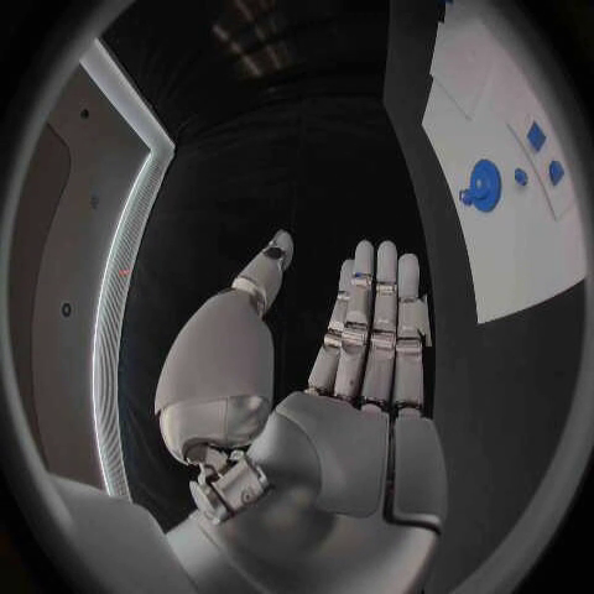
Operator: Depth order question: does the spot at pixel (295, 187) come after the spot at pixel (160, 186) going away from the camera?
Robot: no
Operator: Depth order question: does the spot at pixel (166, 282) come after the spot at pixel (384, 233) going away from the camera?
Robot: yes
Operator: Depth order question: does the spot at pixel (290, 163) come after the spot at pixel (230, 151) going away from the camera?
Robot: no
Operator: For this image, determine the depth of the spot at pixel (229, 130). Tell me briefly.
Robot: Roughly 85.3 cm from the viewpoint.
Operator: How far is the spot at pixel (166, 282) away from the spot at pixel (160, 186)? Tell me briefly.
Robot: Roughly 100.3 cm.
